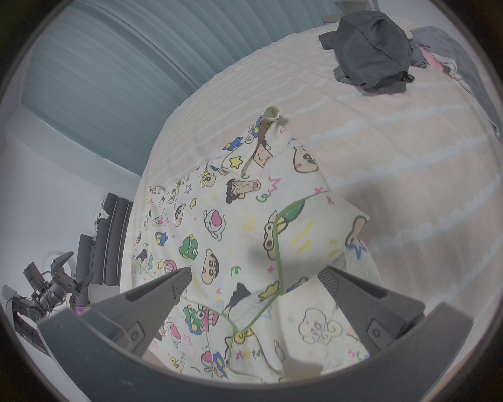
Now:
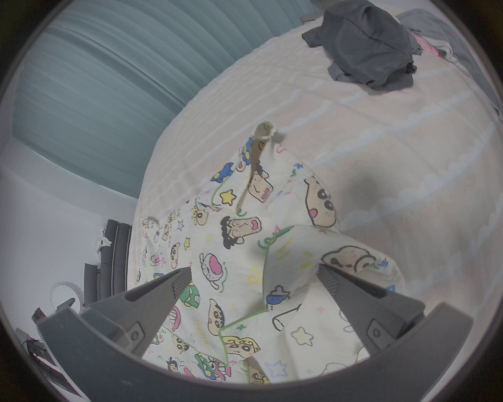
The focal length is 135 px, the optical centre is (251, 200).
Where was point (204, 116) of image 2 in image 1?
[218, 99]
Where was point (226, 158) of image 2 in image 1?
[237, 134]
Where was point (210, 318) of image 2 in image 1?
[204, 268]
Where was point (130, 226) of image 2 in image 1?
[129, 201]
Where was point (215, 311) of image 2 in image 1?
[210, 260]
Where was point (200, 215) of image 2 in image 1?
[209, 178]
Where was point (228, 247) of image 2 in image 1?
[230, 202]
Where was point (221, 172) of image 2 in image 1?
[232, 143]
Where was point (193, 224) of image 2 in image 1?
[201, 186]
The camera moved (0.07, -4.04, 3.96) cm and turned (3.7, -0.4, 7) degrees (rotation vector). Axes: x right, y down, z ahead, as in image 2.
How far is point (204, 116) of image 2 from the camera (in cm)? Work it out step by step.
Same point in image 1: (218, 99)
Lens distortion: too large to triangulate
Depth ≈ 43.2 cm
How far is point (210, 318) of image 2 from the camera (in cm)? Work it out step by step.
Same point in image 1: (204, 268)
Lens distortion: too large to triangulate
Depth ≈ 14.6 cm
